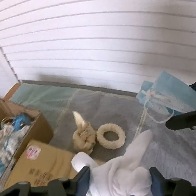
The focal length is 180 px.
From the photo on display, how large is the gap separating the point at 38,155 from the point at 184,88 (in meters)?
0.21

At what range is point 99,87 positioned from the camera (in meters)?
0.42

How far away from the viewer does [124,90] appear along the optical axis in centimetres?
38.9

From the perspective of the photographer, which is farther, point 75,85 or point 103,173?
point 75,85

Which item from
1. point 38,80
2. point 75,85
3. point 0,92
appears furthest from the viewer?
point 0,92

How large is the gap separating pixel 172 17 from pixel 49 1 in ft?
0.71

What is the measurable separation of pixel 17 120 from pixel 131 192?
0.27 metres

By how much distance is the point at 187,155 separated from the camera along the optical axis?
9.64 inches

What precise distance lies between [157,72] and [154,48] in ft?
0.17

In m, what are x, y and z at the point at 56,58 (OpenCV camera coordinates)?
(-0.096, -0.091, 0.406)

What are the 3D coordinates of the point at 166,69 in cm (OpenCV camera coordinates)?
(11.9, -5.4, 30.4)

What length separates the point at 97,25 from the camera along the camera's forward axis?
30.2 centimetres

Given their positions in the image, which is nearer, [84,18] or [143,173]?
[143,173]

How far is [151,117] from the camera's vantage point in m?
0.31

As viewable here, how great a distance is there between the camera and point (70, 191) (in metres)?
0.09

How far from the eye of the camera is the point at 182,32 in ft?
0.80

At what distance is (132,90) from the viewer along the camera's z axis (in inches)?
14.94
